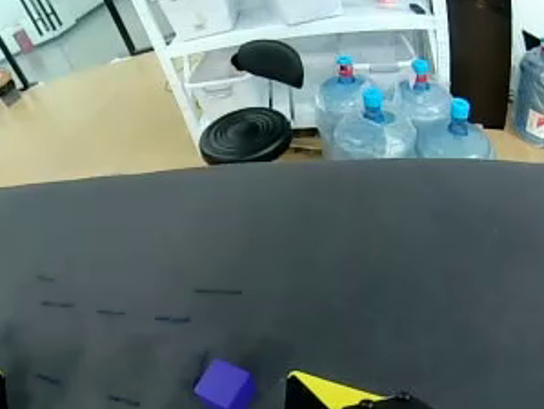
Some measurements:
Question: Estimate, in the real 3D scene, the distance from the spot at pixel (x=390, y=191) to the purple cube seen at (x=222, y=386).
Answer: 25.8 centimetres

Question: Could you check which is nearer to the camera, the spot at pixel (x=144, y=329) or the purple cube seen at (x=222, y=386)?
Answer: the purple cube seen at (x=222, y=386)

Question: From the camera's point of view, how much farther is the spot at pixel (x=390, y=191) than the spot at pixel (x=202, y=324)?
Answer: 7.9 centimetres

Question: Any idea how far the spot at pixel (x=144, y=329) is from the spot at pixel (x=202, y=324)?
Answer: 5.5 centimetres

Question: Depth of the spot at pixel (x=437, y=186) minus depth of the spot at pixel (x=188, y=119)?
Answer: -133.5 centimetres

